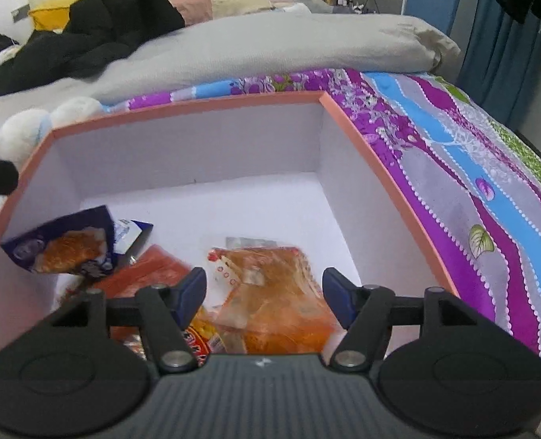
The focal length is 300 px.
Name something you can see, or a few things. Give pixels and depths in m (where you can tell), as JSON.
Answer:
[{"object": "red-orange packet", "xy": [148, 271], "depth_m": 0.245}, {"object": "purple-and-blue snack bag", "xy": [65, 246], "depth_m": 0.223}, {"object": "clear orange snack packet", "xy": [275, 287]}, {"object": "pink-rimmed white box", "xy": [188, 106], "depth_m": 0.294}]

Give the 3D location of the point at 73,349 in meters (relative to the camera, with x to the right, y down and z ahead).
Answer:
(-0.045, 0.031, 0.052)

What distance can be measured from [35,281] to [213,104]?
0.270 meters

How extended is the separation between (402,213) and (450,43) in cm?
85.2

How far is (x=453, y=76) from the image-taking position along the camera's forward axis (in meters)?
1.713

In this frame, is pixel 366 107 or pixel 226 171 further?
pixel 366 107

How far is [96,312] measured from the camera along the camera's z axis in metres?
0.071

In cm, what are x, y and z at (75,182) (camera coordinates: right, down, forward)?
(-25.8, -4.5, 32.9)

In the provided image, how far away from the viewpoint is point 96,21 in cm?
58.9

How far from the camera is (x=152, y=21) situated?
644 mm

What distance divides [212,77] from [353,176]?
1.202 ft

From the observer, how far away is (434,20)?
1110 millimetres

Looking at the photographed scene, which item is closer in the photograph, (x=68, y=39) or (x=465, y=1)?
(x=68, y=39)

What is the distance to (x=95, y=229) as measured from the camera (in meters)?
0.239

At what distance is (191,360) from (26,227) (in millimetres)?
277

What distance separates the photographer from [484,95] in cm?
157.6

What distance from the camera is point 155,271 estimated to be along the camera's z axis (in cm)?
24.5

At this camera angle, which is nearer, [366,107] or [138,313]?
[138,313]
